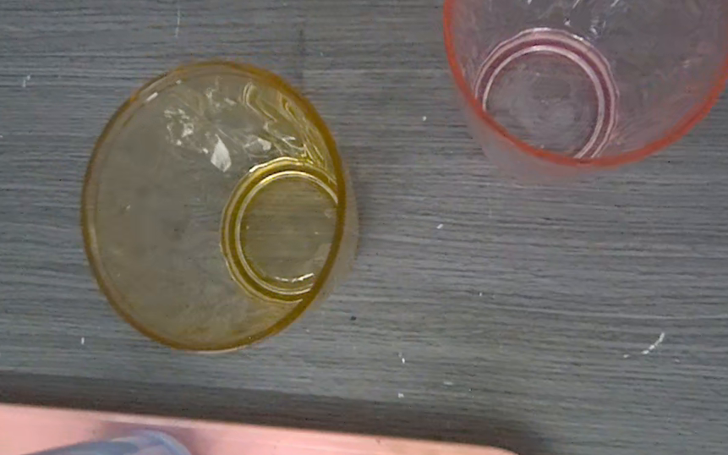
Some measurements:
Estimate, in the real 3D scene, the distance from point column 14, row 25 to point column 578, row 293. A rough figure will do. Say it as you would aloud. thirty centimetres
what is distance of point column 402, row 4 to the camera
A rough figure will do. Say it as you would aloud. twenty-seven centimetres
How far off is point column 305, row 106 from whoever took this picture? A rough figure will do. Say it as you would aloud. eighteen centimetres
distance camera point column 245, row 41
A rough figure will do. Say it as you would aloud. twenty-eight centimetres
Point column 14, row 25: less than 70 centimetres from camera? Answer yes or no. yes
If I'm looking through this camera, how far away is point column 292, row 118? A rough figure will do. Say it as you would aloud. nineteen centimetres
